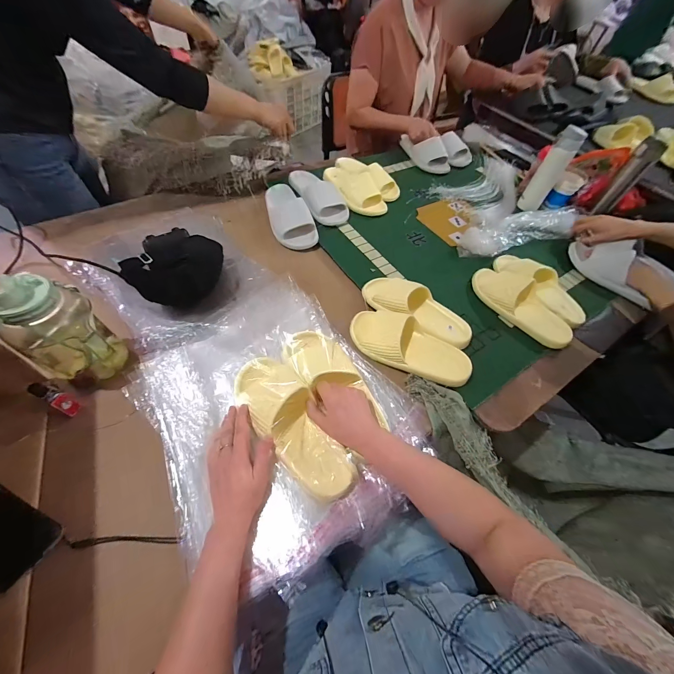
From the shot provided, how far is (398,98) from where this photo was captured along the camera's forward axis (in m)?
1.076

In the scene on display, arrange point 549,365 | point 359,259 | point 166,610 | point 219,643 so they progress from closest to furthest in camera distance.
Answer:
point 219,643
point 166,610
point 549,365
point 359,259

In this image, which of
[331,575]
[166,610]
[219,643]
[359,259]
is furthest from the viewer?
[359,259]

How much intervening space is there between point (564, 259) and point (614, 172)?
0.391 metres

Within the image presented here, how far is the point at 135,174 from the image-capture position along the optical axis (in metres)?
0.837

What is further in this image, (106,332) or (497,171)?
(497,171)

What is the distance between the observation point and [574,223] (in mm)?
867

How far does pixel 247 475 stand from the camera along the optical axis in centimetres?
41.4

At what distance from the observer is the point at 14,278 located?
37.9cm

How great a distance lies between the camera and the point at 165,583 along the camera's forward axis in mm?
436

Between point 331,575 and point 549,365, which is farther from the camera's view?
point 549,365

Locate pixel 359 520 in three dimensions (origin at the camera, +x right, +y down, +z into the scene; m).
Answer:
(0.033, 0.267, 0.427)

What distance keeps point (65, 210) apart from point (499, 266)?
1.177 metres

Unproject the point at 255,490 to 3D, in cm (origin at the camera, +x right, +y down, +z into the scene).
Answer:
(-11.5, 21.7, 41.4)

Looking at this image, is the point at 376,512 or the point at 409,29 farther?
the point at 409,29

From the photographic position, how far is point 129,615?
39.1cm

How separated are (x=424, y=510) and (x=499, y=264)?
25.97 inches

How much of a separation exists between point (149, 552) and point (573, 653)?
51.3cm

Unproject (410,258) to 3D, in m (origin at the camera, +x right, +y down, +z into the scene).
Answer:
(0.196, -0.209, 0.782)

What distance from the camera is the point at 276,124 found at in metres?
0.800

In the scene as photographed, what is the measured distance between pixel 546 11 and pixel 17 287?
2.205 meters

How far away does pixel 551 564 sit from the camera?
29.3cm

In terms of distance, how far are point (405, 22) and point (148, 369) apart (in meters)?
1.303
